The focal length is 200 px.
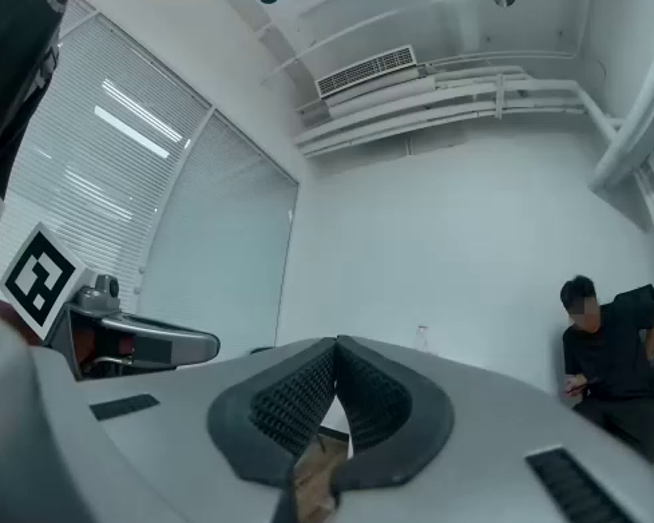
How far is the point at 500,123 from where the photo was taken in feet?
4.545

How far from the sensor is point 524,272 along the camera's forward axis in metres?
1.135

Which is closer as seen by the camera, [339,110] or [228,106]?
[228,106]

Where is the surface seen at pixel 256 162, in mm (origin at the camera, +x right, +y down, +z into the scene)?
(-633, -852, 1596)

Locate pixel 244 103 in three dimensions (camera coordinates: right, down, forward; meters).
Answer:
(-0.764, -1.373, 1.414)

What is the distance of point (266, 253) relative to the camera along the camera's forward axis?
171.7cm

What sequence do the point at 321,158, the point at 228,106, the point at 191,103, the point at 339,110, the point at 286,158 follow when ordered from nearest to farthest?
the point at 191,103
the point at 228,106
the point at 339,110
the point at 286,158
the point at 321,158

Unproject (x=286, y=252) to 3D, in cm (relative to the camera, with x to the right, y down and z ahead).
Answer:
(-38.5, -8.6, 192.0)

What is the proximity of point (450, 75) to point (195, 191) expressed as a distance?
7.567 ft

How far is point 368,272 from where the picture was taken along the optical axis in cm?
175.6

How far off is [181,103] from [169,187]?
2.021ft

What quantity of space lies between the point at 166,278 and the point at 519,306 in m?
2.343

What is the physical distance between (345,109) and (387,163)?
0.716 metres

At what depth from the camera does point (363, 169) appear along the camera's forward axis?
6.787 ft

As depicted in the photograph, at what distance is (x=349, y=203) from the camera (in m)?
2.034

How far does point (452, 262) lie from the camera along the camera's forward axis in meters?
1.433

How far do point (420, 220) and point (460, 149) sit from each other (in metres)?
0.896

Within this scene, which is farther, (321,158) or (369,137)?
(321,158)

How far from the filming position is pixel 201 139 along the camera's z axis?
115.2 centimetres

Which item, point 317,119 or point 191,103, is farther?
point 317,119

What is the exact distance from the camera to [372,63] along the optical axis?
1.190 meters

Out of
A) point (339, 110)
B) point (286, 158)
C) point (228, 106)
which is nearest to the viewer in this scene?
point (228, 106)

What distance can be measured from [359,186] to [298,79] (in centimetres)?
159.7
